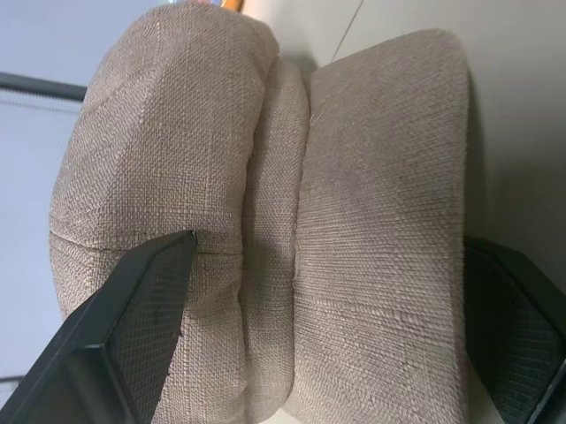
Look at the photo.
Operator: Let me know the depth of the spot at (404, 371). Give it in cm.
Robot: 7.8 cm.
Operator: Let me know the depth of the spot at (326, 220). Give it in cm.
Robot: 10.9 cm.
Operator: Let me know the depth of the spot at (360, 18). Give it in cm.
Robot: 15.8 cm.
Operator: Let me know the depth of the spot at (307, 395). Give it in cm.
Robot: 11.4 cm.
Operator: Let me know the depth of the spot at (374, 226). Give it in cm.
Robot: 9.1 cm.
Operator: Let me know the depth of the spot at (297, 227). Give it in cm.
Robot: 12.2 cm.
